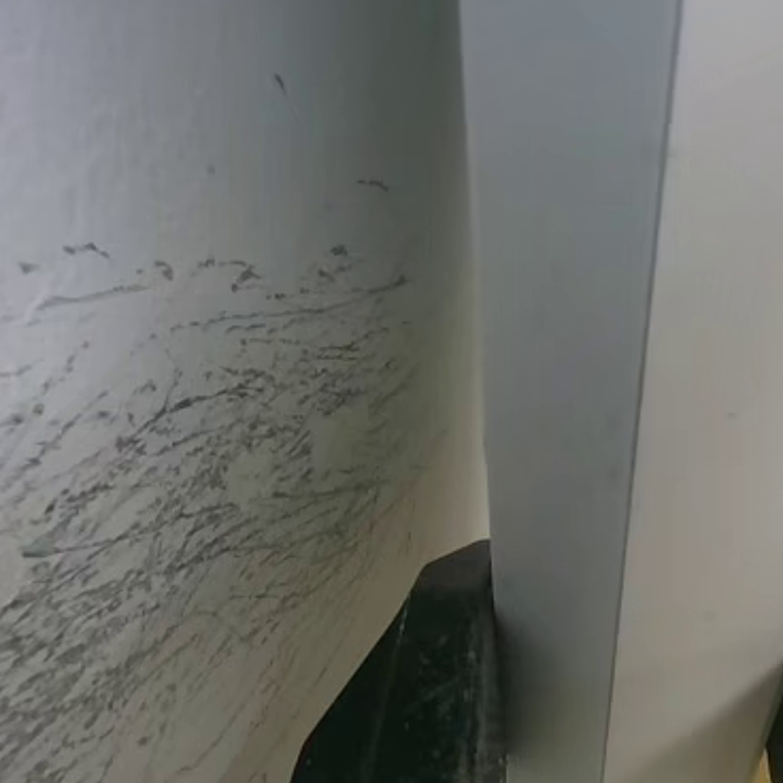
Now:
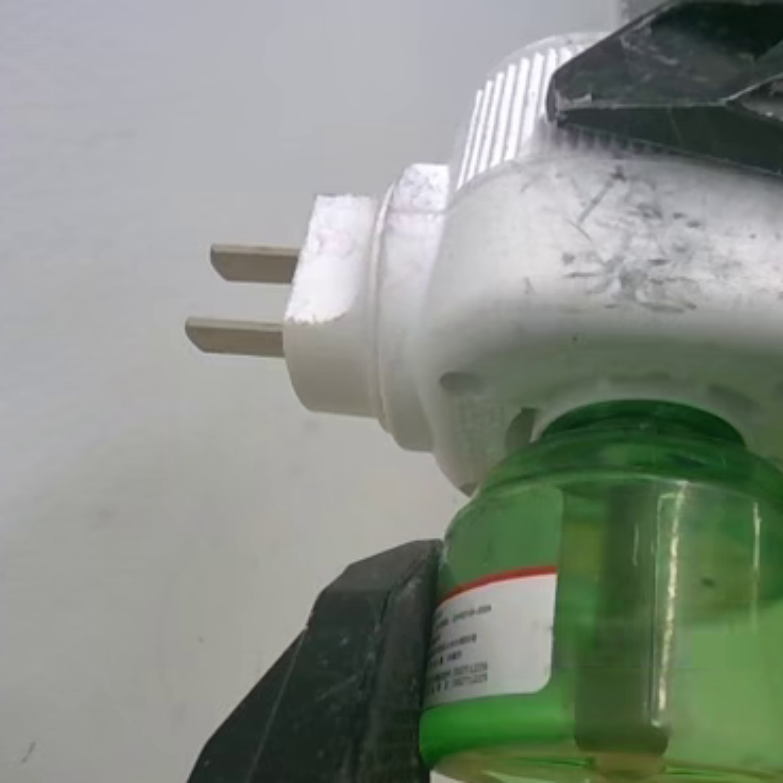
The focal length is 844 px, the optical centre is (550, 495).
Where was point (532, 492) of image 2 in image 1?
moved
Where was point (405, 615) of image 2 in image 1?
on the gripper
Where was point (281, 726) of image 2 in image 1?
on the gripper
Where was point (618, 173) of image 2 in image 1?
moved
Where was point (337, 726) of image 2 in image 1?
on the gripper
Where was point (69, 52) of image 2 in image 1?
out of view
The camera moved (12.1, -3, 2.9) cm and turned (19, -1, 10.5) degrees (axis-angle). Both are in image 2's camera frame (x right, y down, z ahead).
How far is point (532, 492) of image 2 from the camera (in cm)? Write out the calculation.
Match in image 1: it moved, so can't triangulate
Depth by eye ≈ 7.5 cm
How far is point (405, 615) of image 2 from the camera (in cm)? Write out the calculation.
Match in image 1: it moves with the camera, so can't triangulate
Depth by eye ≈ 7.7 cm
